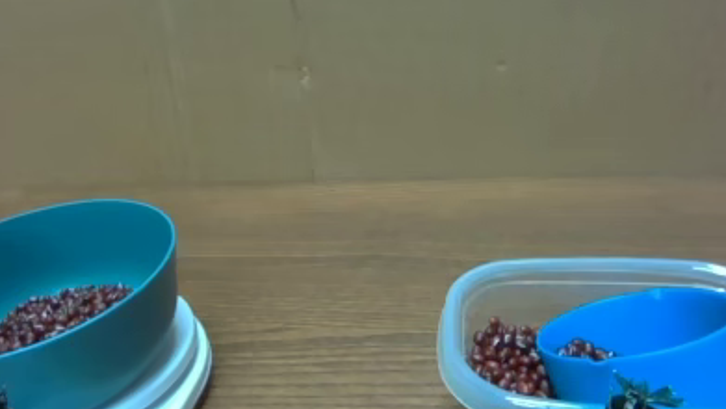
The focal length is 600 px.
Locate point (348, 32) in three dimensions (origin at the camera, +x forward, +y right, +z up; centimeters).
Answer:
(58.5, -1.6, 16.6)

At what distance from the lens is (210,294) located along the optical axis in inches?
18.48

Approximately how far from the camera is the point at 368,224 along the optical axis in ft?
1.833

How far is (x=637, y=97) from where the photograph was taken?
57.3cm

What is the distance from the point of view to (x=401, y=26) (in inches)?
22.67

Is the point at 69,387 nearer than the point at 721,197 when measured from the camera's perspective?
Yes

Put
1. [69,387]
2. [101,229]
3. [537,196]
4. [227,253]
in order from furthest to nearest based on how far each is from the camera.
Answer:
[537,196]
[227,253]
[101,229]
[69,387]

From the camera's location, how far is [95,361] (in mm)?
283

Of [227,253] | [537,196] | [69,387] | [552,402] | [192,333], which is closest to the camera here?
[552,402]

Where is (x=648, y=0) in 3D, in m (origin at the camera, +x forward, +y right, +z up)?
(0.537, 0.243, 0.174)

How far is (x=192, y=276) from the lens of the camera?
49.8 cm

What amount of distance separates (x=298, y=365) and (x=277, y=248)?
16.0 centimetres

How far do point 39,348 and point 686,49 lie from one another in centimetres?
55.3

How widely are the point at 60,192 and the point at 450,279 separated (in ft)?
1.619

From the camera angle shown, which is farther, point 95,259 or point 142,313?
point 95,259

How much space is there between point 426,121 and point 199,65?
0.797ft

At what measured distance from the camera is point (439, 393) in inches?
14.09

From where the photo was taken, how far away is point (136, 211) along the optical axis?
0.381m

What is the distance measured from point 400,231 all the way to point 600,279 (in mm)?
228

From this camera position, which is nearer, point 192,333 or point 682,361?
point 682,361

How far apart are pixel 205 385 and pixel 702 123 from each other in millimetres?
491

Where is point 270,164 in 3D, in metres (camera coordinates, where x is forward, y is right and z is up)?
(0.657, -0.103, 0.044)

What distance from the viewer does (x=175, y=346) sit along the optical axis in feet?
1.152
